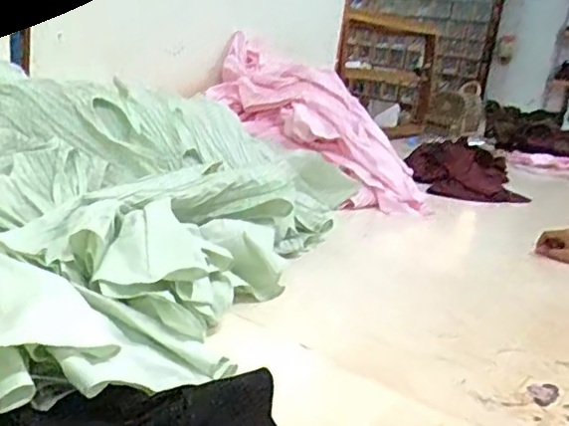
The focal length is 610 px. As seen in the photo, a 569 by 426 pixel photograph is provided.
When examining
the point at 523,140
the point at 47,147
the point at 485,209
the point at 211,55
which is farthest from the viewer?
the point at 523,140

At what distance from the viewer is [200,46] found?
165.0cm

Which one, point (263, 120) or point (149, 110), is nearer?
point (149, 110)

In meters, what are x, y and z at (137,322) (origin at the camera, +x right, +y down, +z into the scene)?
(-0.163, 0.122, 0.677)

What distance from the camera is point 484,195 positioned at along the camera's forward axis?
1.76 m

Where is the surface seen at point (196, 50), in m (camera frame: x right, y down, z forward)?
(-0.239, -0.441, 1.648)

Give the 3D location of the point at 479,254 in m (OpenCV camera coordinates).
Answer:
(0.392, 0.083, 1.219)

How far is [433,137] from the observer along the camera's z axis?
7.911ft

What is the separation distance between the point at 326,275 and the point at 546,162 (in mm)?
1463

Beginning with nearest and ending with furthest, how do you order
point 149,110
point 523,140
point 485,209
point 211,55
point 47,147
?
point 47,147 → point 149,110 → point 485,209 → point 211,55 → point 523,140

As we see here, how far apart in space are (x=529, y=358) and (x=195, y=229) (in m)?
0.50

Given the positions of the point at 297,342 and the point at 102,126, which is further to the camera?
the point at 102,126

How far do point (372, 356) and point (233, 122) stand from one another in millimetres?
682

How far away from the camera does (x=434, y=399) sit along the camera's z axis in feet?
2.44

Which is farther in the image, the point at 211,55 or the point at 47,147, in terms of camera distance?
the point at 211,55

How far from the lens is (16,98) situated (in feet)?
3.52

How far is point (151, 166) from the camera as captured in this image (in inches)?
39.55

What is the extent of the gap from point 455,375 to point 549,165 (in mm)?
1645

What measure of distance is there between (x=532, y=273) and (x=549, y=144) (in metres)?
1.47

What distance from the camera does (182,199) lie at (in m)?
0.94

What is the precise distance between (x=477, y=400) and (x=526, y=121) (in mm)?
1943

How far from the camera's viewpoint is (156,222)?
0.81 m

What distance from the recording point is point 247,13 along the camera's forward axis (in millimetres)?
1698
